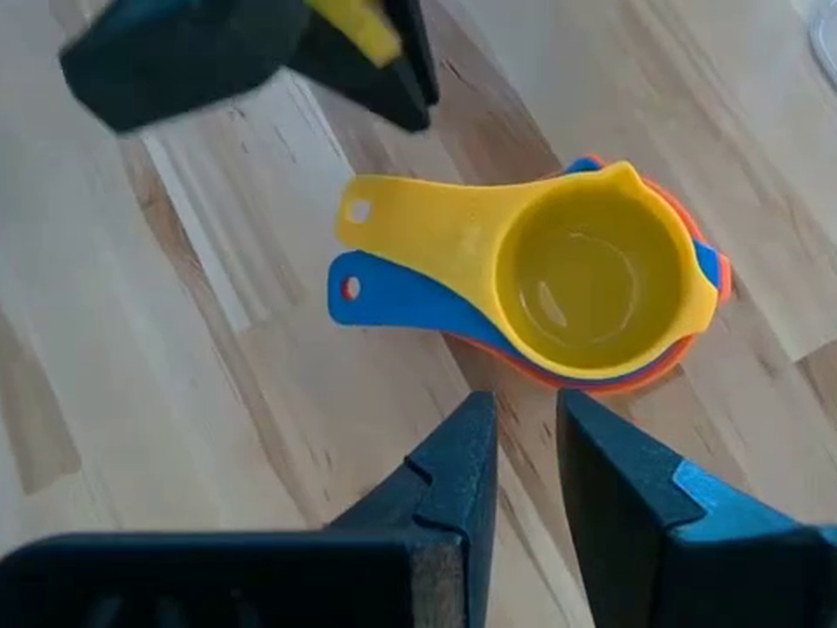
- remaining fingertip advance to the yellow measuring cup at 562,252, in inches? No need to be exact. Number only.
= 5
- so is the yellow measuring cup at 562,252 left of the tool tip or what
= No
